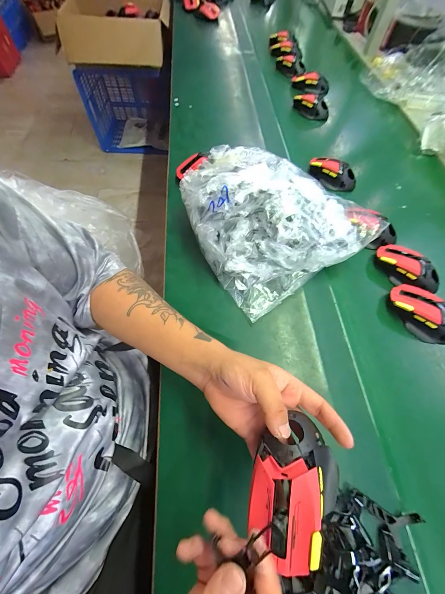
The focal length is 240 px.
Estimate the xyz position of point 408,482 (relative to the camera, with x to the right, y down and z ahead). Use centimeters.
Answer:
(26.3, 26.2, 34.4)

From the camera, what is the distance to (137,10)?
1.25 m

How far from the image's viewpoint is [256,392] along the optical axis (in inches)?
9.58

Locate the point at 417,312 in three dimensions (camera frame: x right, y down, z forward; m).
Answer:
(0.314, 0.025, 0.393)

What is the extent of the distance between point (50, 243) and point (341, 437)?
14.62 inches

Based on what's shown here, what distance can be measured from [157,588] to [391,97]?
1.16 meters

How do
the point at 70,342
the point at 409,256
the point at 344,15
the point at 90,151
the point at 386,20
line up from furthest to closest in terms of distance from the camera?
the point at 90,151 → the point at 344,15 → the point at 386,20 → the point at 409,256 → the point at 70,342

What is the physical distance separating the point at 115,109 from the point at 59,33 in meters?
0.63

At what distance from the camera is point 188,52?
3.171ft

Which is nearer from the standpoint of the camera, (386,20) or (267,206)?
(267,206)

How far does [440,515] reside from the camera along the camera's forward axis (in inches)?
12.68

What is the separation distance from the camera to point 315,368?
0.37 metres

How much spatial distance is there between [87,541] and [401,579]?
359mm

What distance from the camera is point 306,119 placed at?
2.280 ft

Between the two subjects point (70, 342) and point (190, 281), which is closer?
point (70, 342)

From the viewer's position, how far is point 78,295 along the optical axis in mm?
325

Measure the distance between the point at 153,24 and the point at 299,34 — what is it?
656 millimetres

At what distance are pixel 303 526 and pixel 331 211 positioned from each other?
420mm

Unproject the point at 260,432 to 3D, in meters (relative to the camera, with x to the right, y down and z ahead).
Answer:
(0.041, 0.147, 0.263)

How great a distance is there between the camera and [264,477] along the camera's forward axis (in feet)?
0.72

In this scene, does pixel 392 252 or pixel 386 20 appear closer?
pixel 392 252

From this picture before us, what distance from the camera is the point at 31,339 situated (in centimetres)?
22.7

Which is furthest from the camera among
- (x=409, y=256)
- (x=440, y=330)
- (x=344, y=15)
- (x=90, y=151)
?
(x=90, y=151)
